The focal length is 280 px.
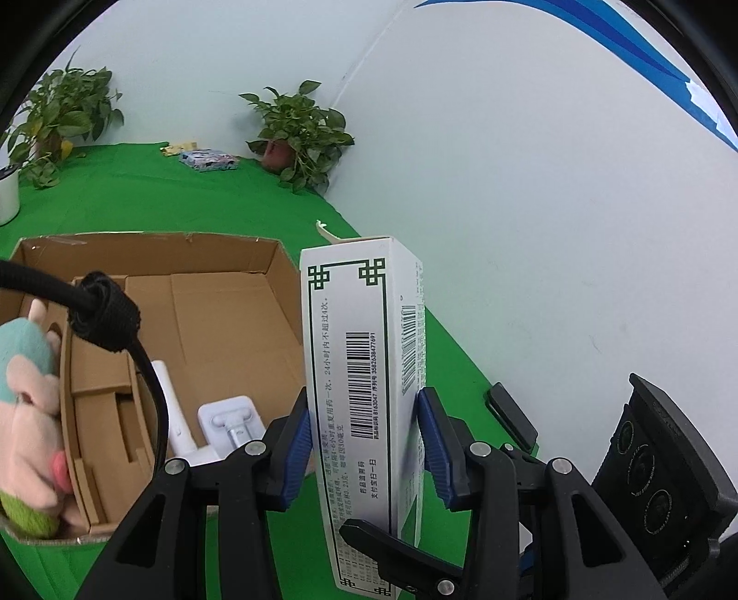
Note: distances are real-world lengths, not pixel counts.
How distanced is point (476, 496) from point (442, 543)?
0.317 m

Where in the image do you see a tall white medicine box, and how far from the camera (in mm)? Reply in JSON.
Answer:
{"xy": [364, 393], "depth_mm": 95}

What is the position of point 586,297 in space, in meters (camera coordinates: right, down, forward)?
(0.481, -0.049, 0.491)

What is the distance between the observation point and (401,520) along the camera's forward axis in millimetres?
99

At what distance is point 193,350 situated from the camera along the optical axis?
29.6 centimetres

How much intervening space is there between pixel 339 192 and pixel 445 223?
46.4cm

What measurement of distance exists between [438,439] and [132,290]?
0.417m

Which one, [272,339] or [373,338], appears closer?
[373,338]

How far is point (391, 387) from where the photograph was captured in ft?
0.303

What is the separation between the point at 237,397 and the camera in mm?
272

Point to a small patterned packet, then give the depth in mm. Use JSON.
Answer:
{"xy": [207, 159], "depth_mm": 696}

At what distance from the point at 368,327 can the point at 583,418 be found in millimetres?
689

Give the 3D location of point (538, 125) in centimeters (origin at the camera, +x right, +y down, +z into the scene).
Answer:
(42.7, -49.0, 49.1)

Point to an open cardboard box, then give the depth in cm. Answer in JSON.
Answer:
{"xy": [221, 318], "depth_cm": 35.5}

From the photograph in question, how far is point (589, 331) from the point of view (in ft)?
1.611

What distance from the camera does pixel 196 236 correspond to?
13.51 inches

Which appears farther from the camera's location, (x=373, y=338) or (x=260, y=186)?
(x=260, y=186)

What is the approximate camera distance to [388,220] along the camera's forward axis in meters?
0.844

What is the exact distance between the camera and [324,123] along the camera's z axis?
0.871 m

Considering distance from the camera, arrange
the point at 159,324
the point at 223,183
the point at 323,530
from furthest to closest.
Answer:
the point at 223,183 → the point at 159,324 → the point at 323,530
